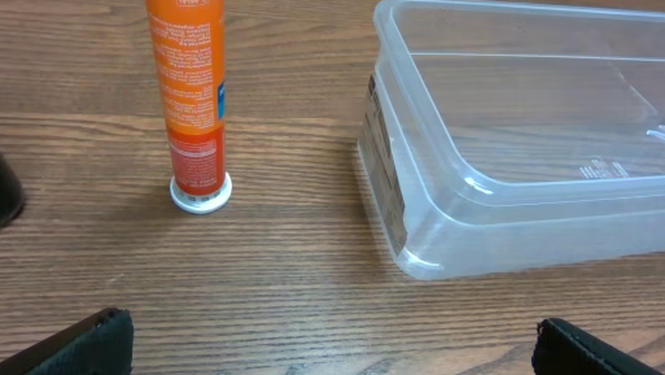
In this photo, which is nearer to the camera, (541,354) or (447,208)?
(541,354)

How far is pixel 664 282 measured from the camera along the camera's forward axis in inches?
10.56

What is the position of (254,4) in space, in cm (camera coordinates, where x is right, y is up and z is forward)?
(-6.9, 16.2, 37.0)

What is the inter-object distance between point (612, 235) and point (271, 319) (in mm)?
194

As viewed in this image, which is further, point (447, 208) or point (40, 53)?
point (40, 53)

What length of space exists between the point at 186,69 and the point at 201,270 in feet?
0.345

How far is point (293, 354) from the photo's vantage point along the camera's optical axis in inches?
7.93

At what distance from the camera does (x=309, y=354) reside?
7.98 inches

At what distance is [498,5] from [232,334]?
0.218 m

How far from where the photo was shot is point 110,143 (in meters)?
0.254

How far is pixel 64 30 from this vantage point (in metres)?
0.305

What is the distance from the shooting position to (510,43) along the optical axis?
246 millimetres

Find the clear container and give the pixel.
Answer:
(436, 241)

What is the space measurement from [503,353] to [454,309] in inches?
1.28

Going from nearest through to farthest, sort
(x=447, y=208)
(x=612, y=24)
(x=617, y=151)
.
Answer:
(x=447, y=208)
(x=612, y=24)
(x=617, y=151)

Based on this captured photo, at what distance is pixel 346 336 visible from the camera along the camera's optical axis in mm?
211

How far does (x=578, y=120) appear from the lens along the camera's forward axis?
13.00 inches

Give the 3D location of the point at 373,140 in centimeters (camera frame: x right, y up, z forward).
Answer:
(2.4, 2.7, 24.5)
